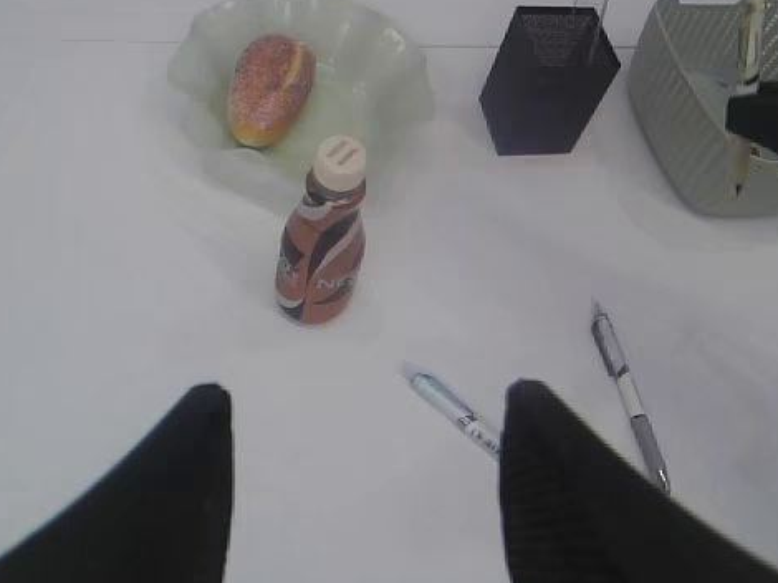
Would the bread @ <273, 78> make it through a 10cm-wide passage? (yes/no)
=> Yes.
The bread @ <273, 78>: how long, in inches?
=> 3.8in.
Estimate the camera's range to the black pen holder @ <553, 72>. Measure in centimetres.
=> 64.1cm.
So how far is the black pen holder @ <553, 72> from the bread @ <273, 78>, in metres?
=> 0.221m.
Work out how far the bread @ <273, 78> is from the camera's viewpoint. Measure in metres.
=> 0.654m.
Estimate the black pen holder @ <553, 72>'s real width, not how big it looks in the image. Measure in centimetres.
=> 9.3cm.
